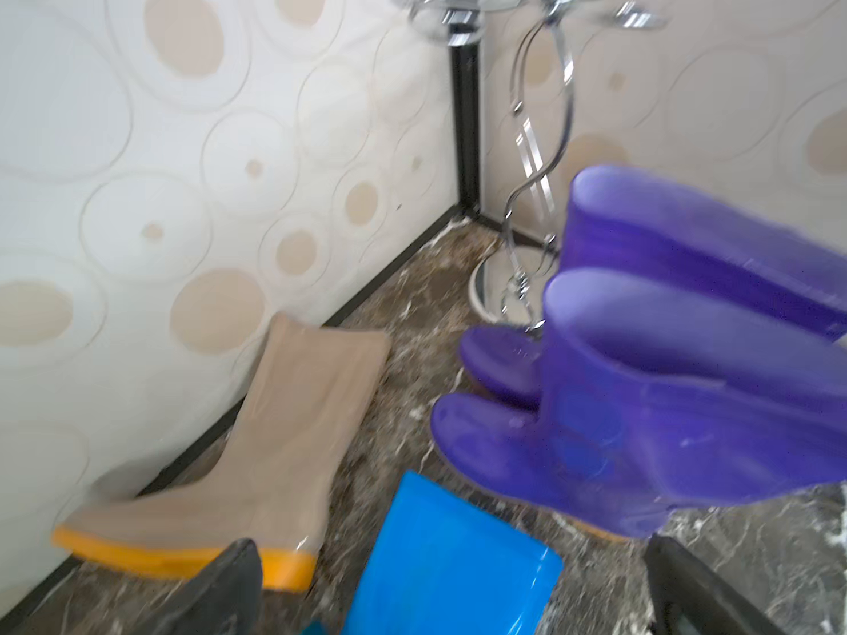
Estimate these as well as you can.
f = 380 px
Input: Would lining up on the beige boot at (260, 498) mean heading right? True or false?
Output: False.
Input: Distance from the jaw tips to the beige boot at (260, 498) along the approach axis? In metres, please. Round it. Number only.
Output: 0.20
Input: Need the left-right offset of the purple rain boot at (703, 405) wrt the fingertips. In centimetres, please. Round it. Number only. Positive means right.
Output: 11
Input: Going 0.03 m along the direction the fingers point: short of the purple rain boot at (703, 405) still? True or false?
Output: True.
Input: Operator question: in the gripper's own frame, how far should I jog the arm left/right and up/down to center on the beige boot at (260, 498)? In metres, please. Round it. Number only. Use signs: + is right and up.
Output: -0.18, -0.20
